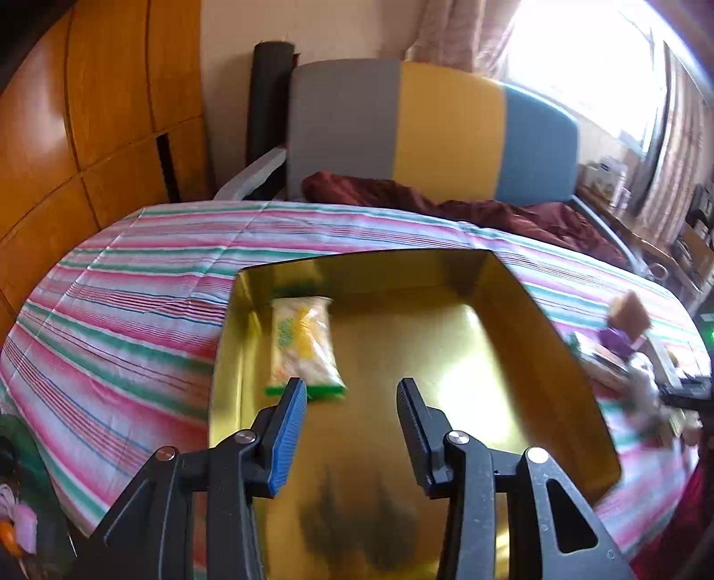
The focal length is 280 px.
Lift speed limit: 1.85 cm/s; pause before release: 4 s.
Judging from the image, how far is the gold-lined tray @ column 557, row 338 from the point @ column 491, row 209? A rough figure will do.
approx. 33 centimeters

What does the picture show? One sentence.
Two dark gripper fingers reach over a gold tray holding a small packet, on a table with a striped cloth, with a grey, yellow and blue chair behind it.

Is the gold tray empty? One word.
No

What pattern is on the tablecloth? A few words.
Multicoloured stripes

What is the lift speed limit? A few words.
1.85 cm/s

